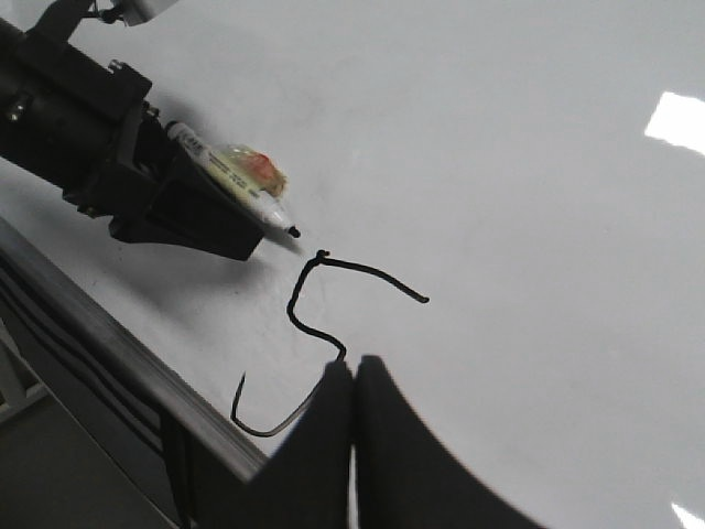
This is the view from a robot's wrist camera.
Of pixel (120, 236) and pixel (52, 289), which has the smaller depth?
pixel (120, 236)
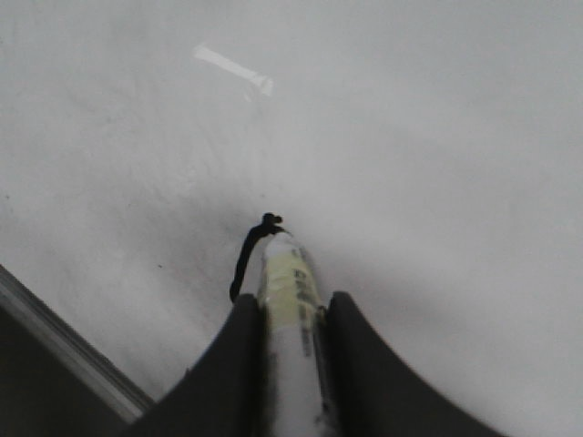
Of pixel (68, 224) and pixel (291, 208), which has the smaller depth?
pixel (291, 208)
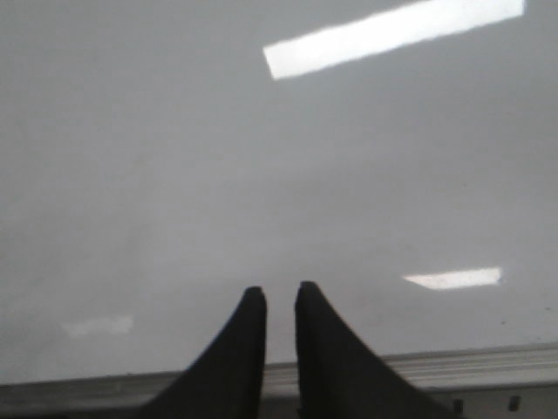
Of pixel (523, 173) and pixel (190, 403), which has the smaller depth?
pixel (190, 403)
